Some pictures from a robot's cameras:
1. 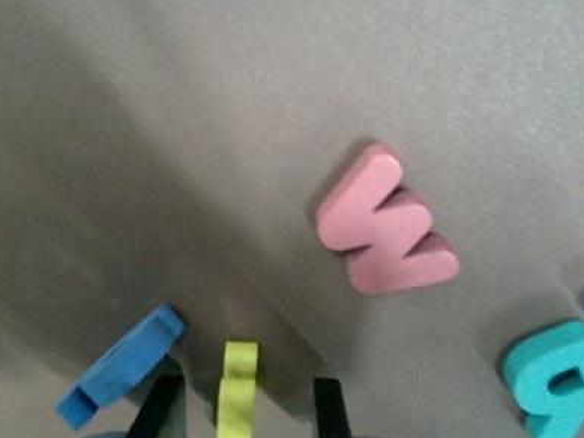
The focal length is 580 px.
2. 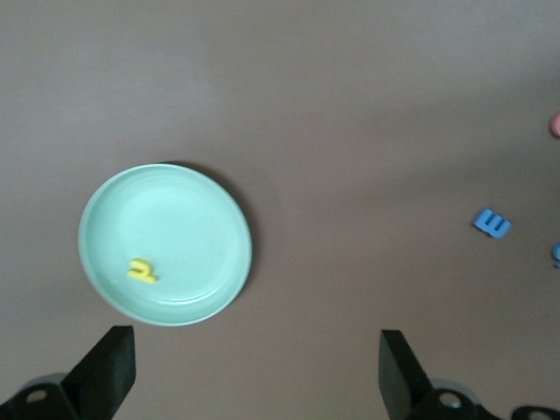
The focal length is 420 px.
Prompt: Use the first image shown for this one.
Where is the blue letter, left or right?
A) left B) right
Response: A

